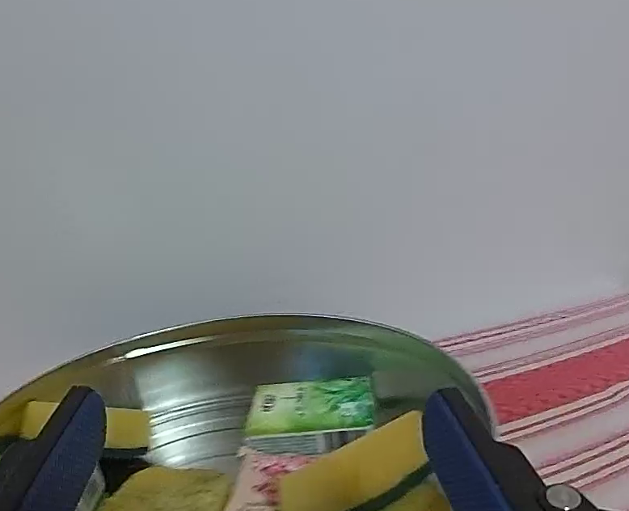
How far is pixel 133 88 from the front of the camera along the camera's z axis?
14.53 inches

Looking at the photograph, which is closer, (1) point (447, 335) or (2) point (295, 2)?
(2) point (295, 2)

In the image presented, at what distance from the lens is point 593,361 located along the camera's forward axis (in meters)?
0.393

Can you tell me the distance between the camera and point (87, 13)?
340 mm

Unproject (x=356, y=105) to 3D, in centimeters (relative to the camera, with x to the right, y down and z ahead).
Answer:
(3.7, -12.6, 40.4)

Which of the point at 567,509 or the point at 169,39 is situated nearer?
the point at 567,509

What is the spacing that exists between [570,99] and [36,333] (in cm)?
56.5

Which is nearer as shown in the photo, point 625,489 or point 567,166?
point 625,489

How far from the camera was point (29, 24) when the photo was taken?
0.331 m

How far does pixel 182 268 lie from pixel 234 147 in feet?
0.369

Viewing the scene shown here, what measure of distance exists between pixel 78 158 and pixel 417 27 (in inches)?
12.22

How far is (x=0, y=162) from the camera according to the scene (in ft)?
1.196

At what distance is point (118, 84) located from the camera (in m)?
0.366

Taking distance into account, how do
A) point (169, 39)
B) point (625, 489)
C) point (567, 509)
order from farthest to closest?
point (169, 39), point (625, 489), point (567, 509)

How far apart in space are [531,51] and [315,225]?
0.268m

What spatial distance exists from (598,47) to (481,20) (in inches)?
5.66

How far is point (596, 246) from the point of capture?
1.576ft

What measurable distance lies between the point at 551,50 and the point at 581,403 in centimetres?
32.0

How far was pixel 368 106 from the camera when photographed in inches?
15.99

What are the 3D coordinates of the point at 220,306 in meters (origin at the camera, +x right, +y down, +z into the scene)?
(-0.083, 0.045, 0.430)

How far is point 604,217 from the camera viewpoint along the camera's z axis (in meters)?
0.474

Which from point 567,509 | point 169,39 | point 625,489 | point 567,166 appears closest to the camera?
point 567,509

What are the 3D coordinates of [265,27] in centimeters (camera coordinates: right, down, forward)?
(-3.6, -18.6, 37.2)
